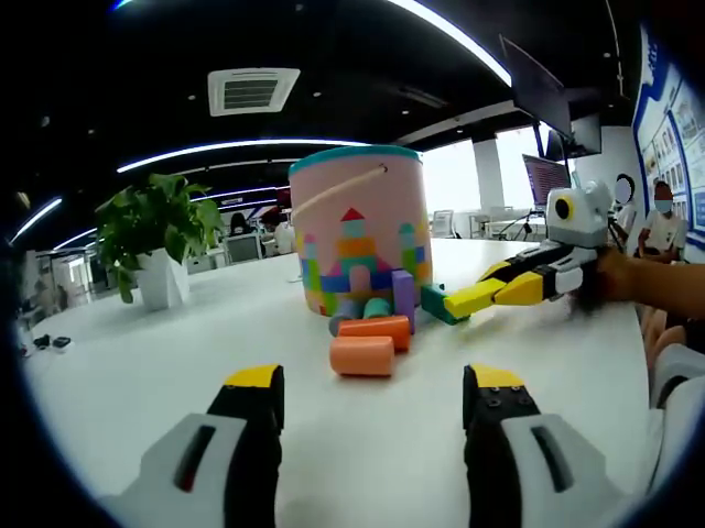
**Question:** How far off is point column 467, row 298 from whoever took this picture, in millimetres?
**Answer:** about 192 mm

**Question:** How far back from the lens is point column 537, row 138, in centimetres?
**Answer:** about 71.2 cm

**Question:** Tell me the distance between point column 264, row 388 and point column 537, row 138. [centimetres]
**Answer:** about 119.9 cm

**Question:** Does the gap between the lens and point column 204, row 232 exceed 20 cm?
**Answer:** yes

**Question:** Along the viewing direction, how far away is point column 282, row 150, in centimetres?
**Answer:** about 440.2 cm

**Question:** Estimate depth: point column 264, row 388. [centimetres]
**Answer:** about 8.2 cm

